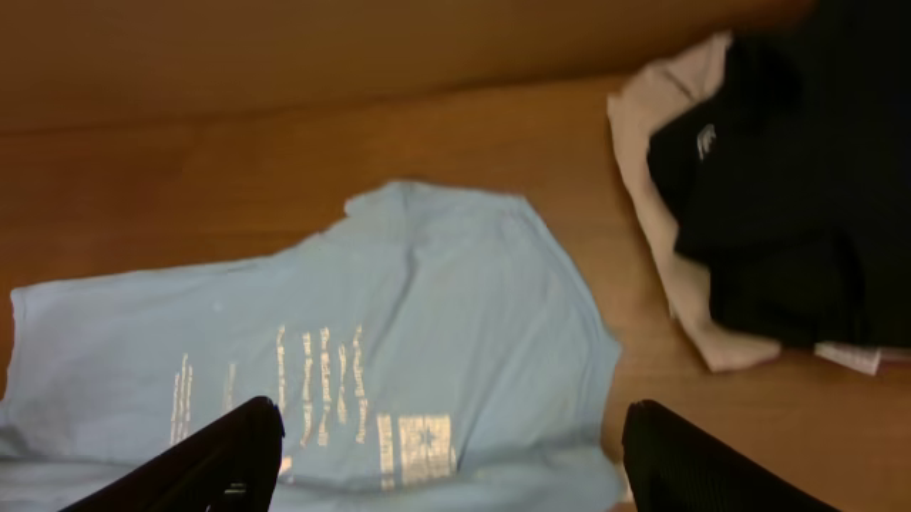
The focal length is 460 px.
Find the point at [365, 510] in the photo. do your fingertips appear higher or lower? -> Higher
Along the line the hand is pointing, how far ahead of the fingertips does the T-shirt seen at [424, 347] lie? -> 29.0 cm
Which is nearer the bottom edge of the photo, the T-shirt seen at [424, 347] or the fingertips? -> The fingertips
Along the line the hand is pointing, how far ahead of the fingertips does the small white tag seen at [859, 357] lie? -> 17.3 cm
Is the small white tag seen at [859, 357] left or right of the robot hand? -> Right
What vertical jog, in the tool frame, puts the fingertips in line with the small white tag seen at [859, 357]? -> Down 11.4 cm
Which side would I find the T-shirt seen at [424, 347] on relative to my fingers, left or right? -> Left
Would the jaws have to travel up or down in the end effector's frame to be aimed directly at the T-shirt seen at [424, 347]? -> Down
